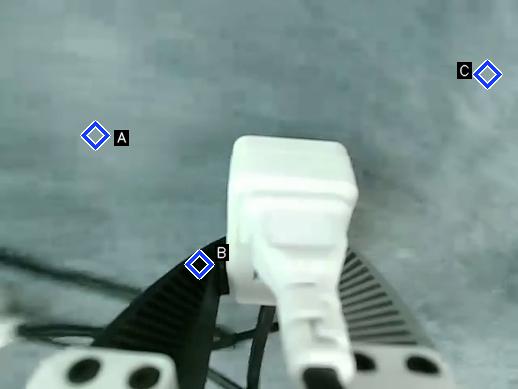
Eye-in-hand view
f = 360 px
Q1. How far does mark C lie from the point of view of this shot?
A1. About 10.1cm.

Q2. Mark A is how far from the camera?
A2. About 11.1cm.

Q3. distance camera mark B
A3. About 11.2cm.

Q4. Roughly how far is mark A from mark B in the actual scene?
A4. About 5.0cm.

